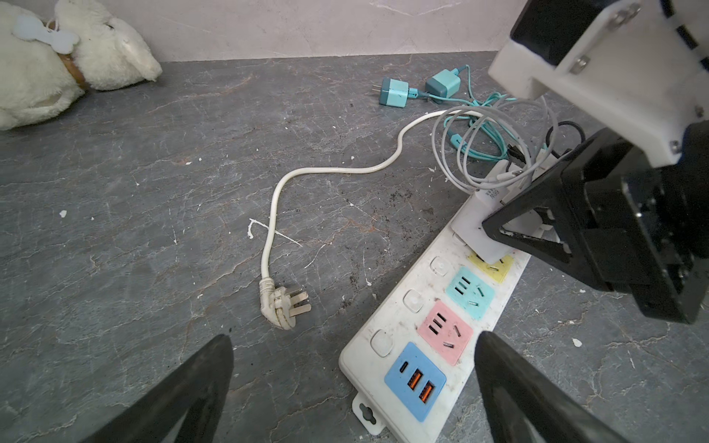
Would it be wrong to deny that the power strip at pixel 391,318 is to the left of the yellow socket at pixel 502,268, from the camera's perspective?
yes

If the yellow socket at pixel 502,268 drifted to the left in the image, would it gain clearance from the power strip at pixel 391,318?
no

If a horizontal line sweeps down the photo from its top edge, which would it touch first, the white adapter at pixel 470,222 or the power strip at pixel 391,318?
the white adapter

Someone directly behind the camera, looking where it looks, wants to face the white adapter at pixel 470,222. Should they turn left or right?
right

